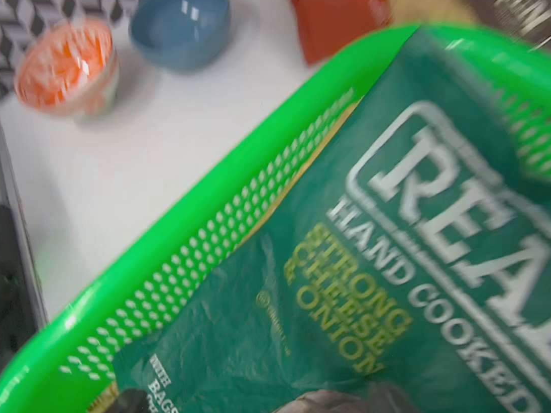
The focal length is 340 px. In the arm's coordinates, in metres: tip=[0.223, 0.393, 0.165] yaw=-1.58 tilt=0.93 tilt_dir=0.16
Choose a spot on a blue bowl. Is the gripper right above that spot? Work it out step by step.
Blue bowl: pixel (182, 18)
Spot straight below the gripper: (292, 389)
Gap right in the image: about -0.107 m
Gap up in the image: about 0.370 m
Image right, in the arm's axes = (cos(yaw), sin(yaw)) = (cos(-1.58), sin(-1.58)) = (-0.009, -1.000)
Image up, in the arm's axes = (-sin(yaw), cos(yaw)) = (1.000, -0.009)
Move = gap right * image right + gap up * image up = -0.107 * (-0.009, -1.000) + 0.370 * (1.000, -0.009) = (0.371, 0.104) m
Target = tip + move = (0.223, 0.393) + (0.371, 0.104) = (0.594, 0.497) m
Distance to move = sqrt(0.371^2 + 0.104^2) = 0.385 m
Lined up (within 0.02 m)? 0.385 >= 0.02, so no
